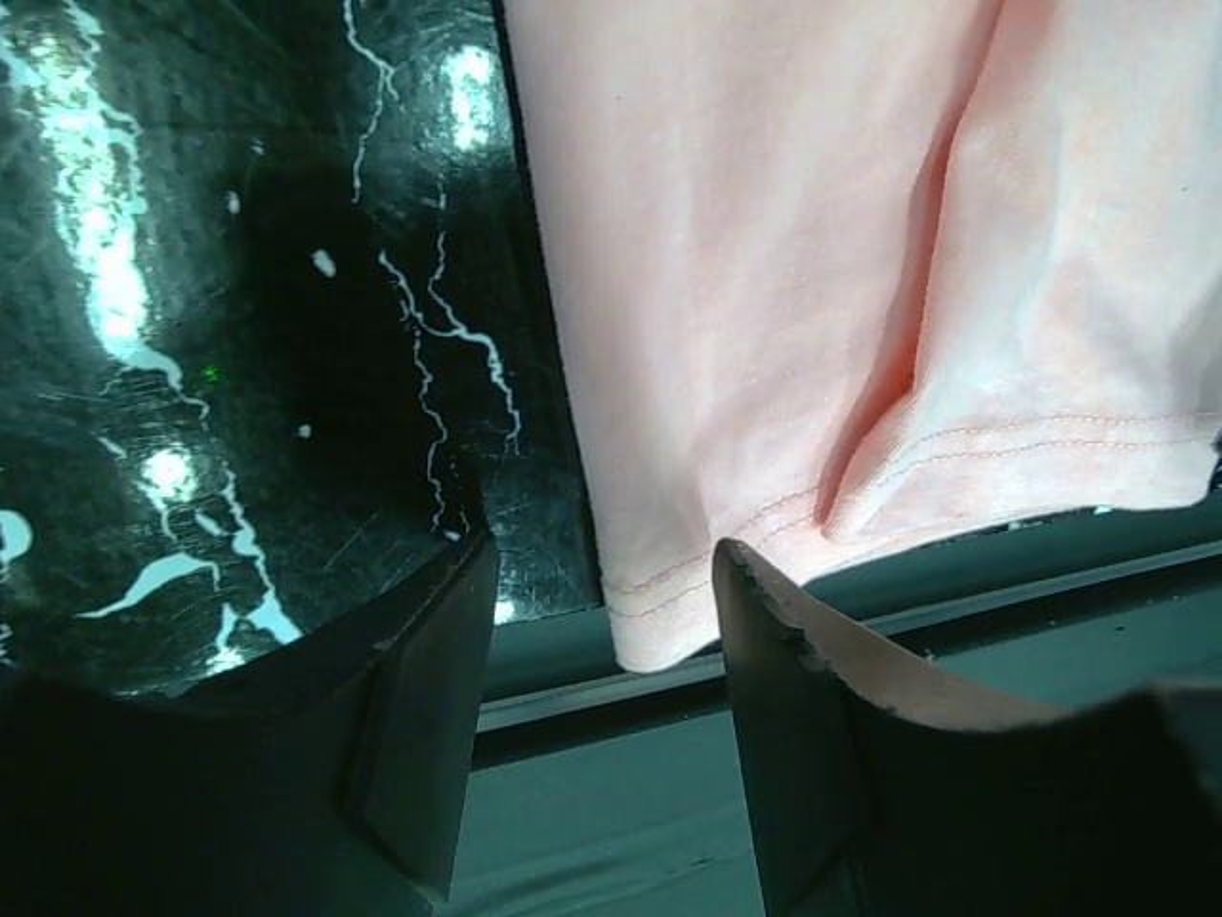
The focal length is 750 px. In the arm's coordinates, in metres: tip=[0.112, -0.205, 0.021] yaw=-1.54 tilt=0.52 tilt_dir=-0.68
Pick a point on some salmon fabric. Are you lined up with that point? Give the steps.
Salmon fabric: pixel (884, 253)
Where the gripper would land: (593, 544)
Error right in the picture ≈ 0.061 m
Error up in the picture ≈ 0.056 m
Picture right, in the arm's axes = (cos(yaw), sin(yaw)) = (cos(-1.54), sin(-1.54)) = (0.031, -1.000)
Picture up, in the arm's axes = (-sin(yaw), cos(yaw)) = (1.000, 0.031)
Move = error right × picture right + error up × picture up = 0.061 × (0.031, -1.000) + 0.056 × (1.000, 0.031) = (0.058, -0.059) m
New position = tip + move = (0.112, -0.205) + (0.058, -0.059) = (0.170, -0.264) m
Distance to move = √(0.058² + (-0.059)²) = 0.083 m
Lined up (within 0.02 m)? 0.083 ≥ 0.02, so no
